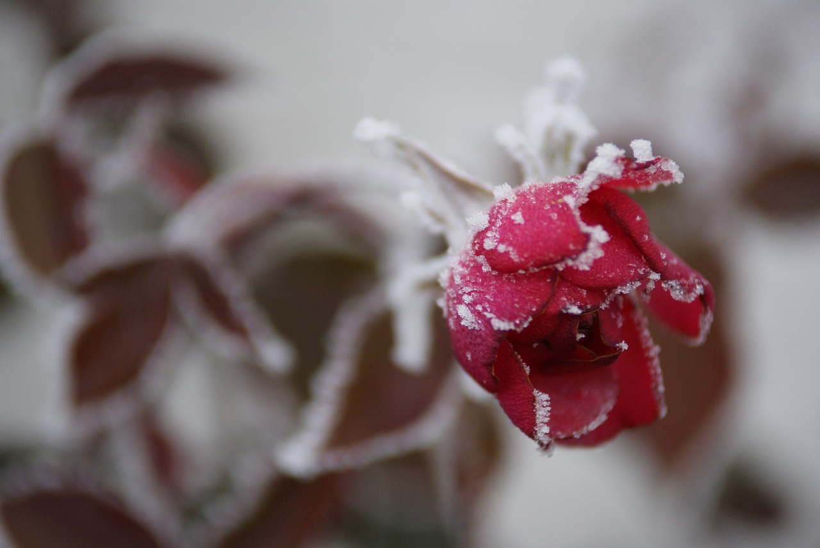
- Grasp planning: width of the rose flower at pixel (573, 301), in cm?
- About 3.8 centimeters
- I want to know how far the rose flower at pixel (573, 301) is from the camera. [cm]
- About 11.1 centimeters
